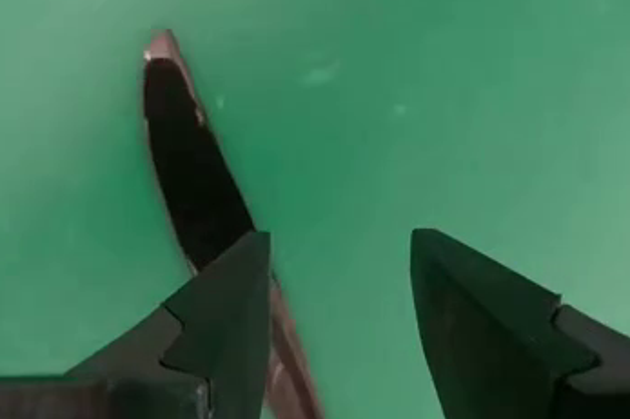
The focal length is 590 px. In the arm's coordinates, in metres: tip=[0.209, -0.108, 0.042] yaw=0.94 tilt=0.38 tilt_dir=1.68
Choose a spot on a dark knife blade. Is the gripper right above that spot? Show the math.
Dark knife blade: pixel (211, 216)
Spot straight below the gripper: (269, 211)
Gap right in the image ≈ -0.016 m
Gap up in the image ≈ 0.000 m
Image right, in the arm's axes = (cos(yaw), sin(yaw)) = (cos(0.94), sin(0.94)) = (0.590, 0.808)
Image up, in the arm's axes = (-sin(yaw), cos(yaw)) = (-0.808, 0.590)
Move = gap right · image right + gap up · image up = -0.016 · (0.590, 0.808) + 0.000 · (-0.808, 0.590) = (-0.009, -0.013) m
New position = tip + move = (0.209, -0.108) + (-0.009, -0.013) = (0.200, -0.121) m
Distance to move = √((-0.009)² + (-0.013)²) = 0.016 m
Lined up (within 0.02 m)? 0.016 < 0.02, so yes
